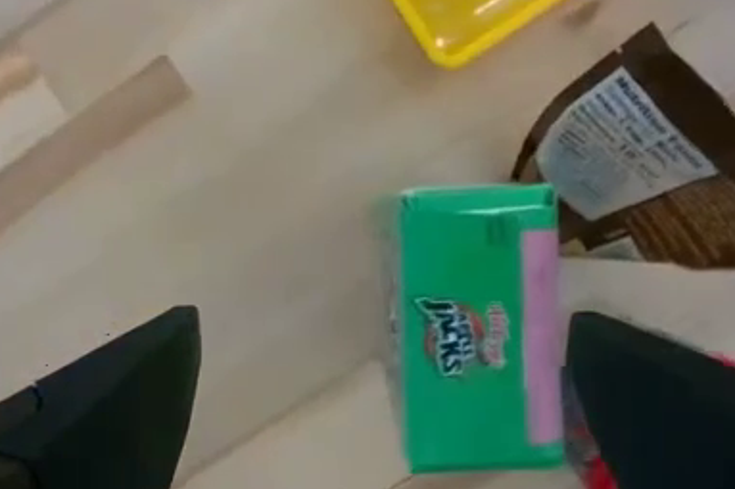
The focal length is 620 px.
- How much should the claw move across and up or down to aim at the brown packet at <670, 163>? Measure in centimetres.
= right by 9.1 and up by 1.0
- How far forward along the approach axis does the brown packet at <670, 163> sit relative to the gripper's fingertips? Measure in centimetres. Leave out the unit.
= 8.2
- from the fingertips, is the green box at <476, 330> under 2.1cm away
= no
